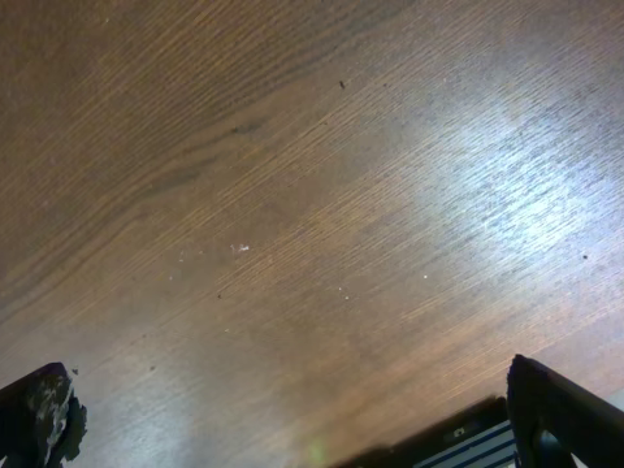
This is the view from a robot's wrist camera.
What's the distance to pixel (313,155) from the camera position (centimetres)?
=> 26.6 centimetres
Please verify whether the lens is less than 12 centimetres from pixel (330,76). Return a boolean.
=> false
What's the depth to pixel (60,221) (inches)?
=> 10.4 inches
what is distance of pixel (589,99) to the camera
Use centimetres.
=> 27.3 centimetres
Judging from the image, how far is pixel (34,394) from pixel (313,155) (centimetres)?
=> 21.6 centimetres
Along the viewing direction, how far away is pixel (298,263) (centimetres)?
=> 30.1 centimetres
